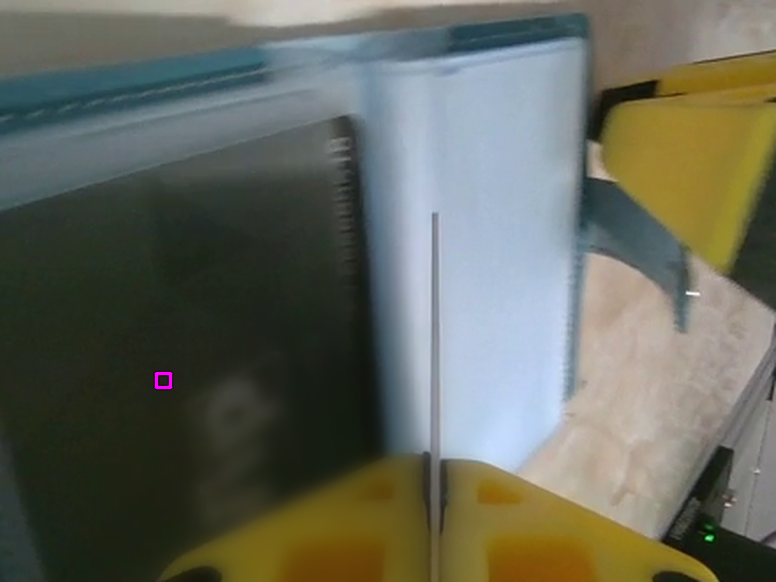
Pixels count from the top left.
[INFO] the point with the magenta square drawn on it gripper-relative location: Left by 34 millimeters; up by 19 millimeters; forward by 0 millimeters
